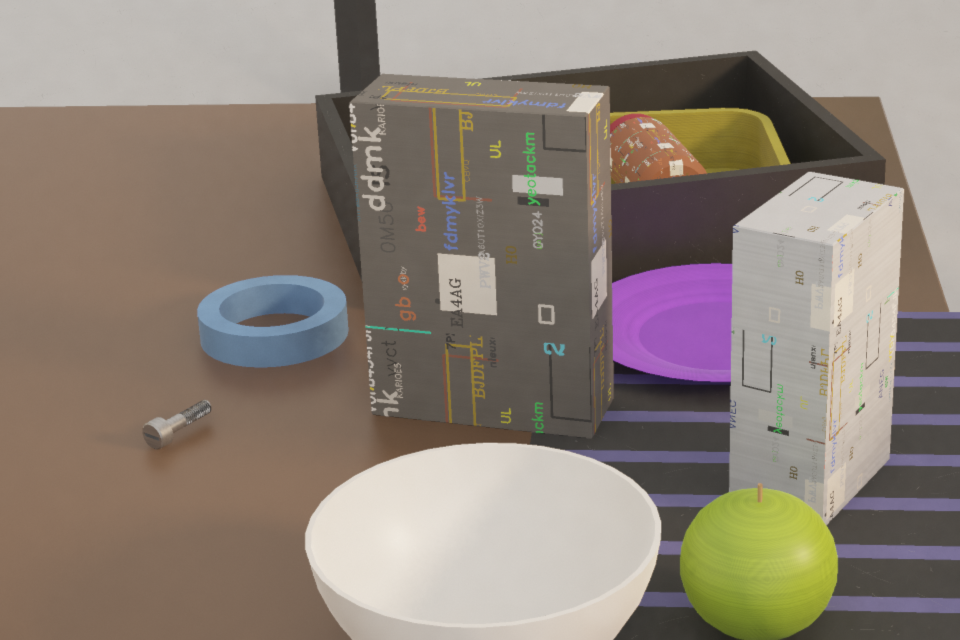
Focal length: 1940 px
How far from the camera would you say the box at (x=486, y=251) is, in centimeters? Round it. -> 121 cm
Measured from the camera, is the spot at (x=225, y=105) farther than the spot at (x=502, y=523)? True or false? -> true
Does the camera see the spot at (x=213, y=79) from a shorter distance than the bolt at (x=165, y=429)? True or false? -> false
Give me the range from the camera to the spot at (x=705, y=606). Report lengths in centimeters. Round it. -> 101 cm
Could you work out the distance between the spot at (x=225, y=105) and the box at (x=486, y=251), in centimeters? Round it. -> 76 cm
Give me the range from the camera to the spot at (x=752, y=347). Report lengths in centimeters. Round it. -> 111 cm
